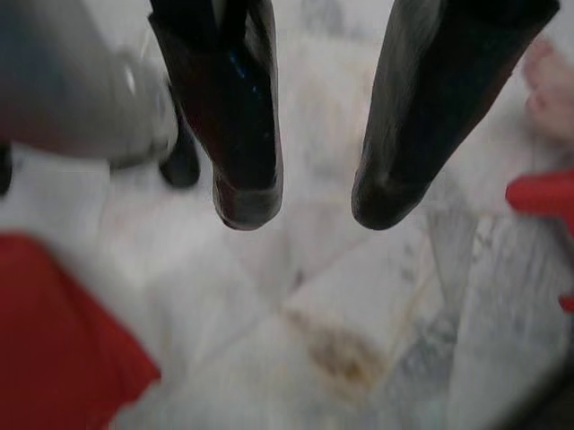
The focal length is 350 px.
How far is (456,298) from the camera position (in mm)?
718

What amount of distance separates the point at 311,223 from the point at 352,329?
219 mm

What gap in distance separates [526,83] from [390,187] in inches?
34.81

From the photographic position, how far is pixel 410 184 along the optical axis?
7.4 cm

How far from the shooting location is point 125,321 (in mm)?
593

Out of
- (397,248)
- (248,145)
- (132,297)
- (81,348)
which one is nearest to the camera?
(248,145)

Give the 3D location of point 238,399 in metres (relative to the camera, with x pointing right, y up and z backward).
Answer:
(-0.092, -0.327, -0.636)

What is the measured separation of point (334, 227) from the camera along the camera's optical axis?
66.1cm

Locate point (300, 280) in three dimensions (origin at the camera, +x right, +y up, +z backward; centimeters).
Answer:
(2.2, -11.4, -65.3)

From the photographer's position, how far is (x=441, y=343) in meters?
0.717

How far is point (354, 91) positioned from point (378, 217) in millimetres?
620

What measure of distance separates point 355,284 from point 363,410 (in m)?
0.251

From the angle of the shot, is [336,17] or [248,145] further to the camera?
[336,17]

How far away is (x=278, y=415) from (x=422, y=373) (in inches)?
11.85

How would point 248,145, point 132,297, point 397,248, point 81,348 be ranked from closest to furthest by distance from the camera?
point 248,145, point 81,348, point 132,297, point 397,248

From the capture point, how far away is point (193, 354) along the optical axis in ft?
2.027

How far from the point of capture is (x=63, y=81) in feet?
0.536

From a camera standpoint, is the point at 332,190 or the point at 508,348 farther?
the point at 508,348

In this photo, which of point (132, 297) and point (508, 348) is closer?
point (132, 297)

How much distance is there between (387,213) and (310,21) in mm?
658

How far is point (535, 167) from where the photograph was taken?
761 mm

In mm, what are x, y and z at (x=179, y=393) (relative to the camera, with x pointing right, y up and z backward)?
(-191, -305, -615)

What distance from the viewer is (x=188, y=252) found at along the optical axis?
0.612m
